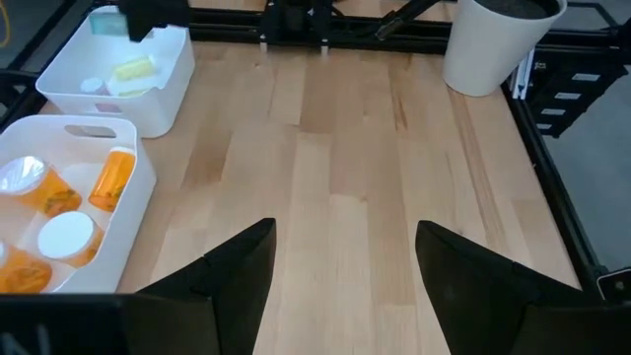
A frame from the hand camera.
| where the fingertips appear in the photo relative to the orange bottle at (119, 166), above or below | below |
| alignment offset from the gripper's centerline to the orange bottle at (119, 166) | left by 23.8 cm / down by 5.2 cm |
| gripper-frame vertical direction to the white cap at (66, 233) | down |
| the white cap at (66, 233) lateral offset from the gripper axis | left by 24.2 cm |
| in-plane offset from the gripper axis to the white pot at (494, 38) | right by 22.6 cm / up by 9.0 cm |
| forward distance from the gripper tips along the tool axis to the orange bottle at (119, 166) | 24.9 cm |
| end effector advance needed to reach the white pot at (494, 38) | 37.0 cm |
